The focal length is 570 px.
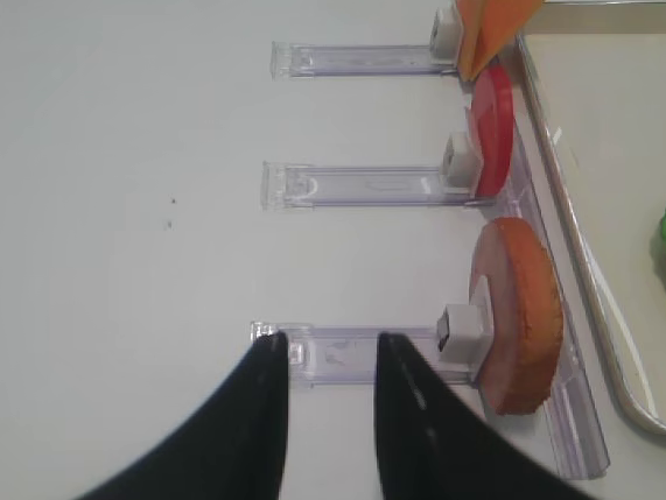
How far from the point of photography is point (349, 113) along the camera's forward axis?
42.2 centimetres

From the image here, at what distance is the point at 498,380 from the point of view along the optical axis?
0.262 m

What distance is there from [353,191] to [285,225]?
52 millimetres

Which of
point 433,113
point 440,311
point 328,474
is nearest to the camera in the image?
point 328,474

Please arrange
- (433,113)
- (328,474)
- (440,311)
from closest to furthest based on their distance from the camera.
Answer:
(328,474), (440,311), (433,113)

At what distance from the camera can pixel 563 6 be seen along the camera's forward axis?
0.439 meters

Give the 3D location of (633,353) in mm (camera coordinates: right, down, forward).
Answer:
(161, 55, 312)

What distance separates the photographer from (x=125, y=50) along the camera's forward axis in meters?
0.467

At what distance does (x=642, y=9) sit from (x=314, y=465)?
0.410m

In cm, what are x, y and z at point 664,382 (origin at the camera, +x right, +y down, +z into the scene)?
(17.1, 6.8, 30.3)

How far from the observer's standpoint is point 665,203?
360mm

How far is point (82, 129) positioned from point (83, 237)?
97 mm

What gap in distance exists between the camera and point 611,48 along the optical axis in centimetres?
44.1

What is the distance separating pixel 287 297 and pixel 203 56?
234 millimetres

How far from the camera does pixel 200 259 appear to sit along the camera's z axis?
14.13 inches

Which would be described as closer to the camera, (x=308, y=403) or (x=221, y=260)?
(x=308, y=403)

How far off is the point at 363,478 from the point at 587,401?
115mm

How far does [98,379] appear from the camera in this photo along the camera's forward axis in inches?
12.69

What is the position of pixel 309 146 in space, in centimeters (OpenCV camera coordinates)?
(-1.7, -7.4, 40.6)

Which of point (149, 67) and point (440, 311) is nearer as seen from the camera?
point (440, 311)

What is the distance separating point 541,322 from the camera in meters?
0.230

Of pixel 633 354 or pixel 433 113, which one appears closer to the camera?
pixel 633 354

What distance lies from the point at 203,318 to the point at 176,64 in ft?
0.754
